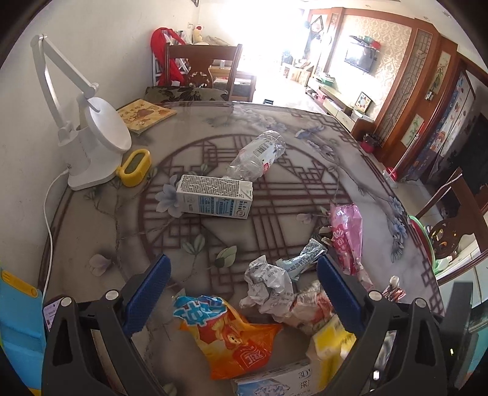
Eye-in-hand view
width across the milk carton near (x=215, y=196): 6.0 centimeters
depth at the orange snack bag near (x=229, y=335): 15.6 centimeters
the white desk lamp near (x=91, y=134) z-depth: 25.8 centimeters
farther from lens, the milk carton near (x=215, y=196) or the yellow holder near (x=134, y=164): the yellow holder
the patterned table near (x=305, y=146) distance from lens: 47.7 centimeters
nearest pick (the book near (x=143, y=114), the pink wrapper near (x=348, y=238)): the pink wrapper
